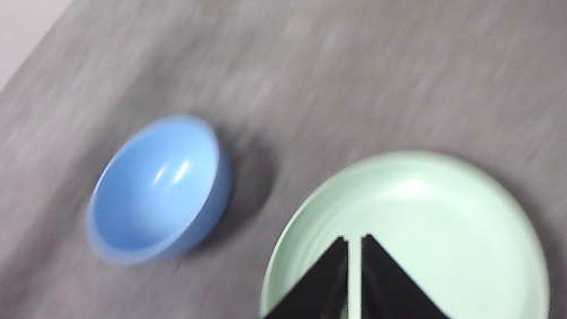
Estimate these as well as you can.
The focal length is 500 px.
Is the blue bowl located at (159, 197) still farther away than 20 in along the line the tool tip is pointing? no
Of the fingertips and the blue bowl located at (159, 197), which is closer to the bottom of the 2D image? the fingertips
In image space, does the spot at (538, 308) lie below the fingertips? yes
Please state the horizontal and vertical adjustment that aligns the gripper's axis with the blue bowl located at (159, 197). 7.4 in to the left, then 6.6 in down
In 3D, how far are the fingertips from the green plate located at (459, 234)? 10.1 in
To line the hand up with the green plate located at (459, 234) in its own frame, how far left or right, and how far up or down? 3.0 in to the right, then 5.1 in down
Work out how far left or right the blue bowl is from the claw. 7.4 in to the left
